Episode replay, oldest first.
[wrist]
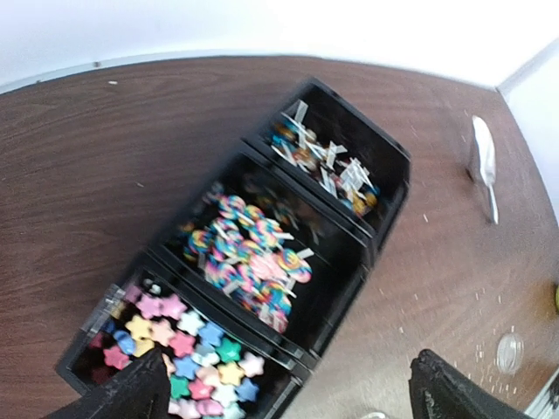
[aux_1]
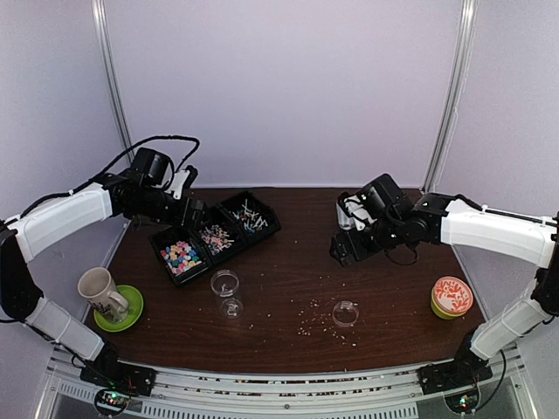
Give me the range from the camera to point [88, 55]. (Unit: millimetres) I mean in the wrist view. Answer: 309 millimeters
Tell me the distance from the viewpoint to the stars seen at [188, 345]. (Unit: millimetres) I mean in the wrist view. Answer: 238 millimeters
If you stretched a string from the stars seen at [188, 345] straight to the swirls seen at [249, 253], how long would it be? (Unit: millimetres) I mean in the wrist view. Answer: 104 millimeters
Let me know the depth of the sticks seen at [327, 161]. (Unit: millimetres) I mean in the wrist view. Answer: 338 millimeters
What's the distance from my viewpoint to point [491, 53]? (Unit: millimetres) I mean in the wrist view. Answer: 502 millimeters
